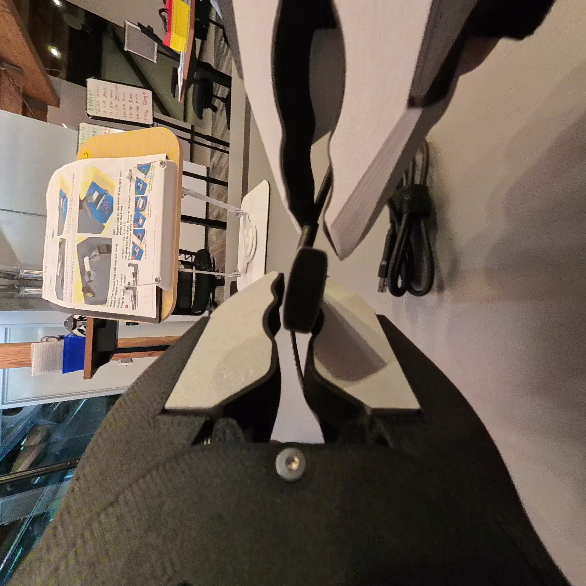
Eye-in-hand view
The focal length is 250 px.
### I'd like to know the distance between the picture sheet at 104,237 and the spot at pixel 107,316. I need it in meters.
Approximately 0.144 m.

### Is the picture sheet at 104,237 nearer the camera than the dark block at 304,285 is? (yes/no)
No.

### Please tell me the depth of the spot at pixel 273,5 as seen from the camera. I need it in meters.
Approximately 0.068 m.

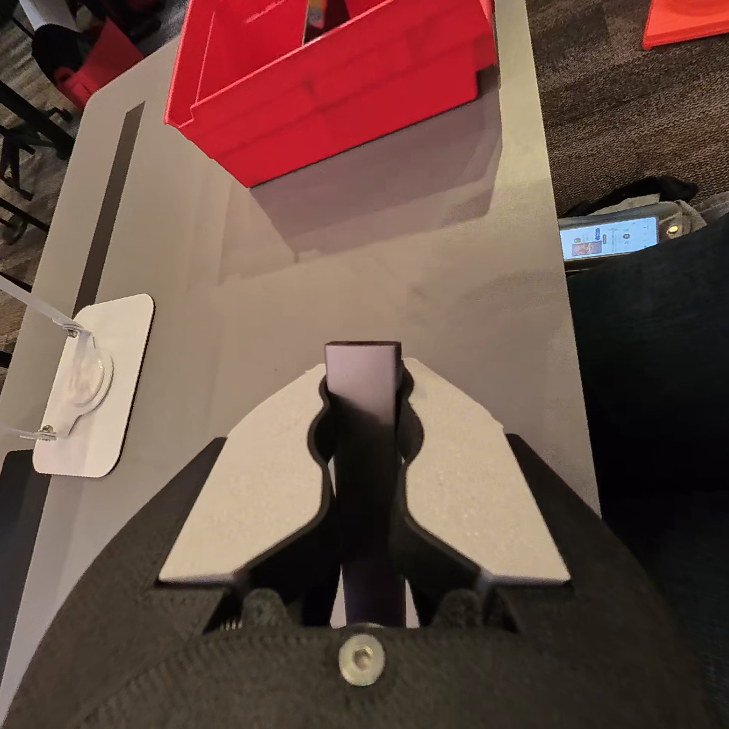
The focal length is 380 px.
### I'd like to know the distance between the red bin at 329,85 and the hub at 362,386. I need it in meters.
Approximately 0.344 m.

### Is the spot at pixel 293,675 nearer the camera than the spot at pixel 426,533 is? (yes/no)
Yes.

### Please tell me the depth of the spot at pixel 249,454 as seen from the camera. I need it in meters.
Approximately 0.085 m.

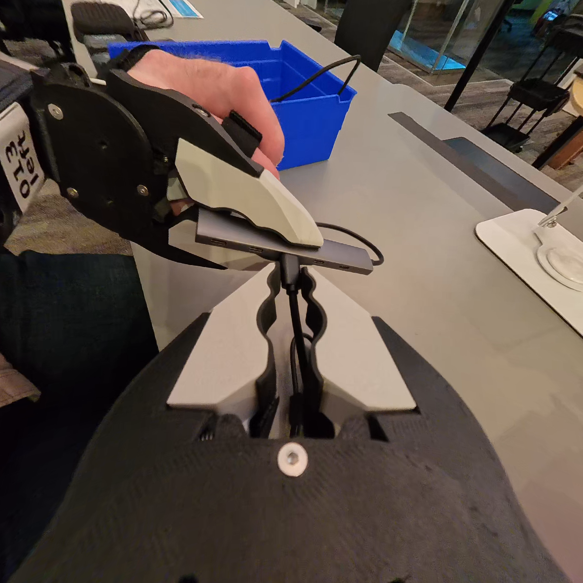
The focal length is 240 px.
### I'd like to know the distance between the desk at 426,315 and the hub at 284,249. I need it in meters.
Approximately 0.222 m.

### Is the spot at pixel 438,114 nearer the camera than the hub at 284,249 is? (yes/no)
No.

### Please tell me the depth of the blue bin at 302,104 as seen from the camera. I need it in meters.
Approximately 0.319 m.

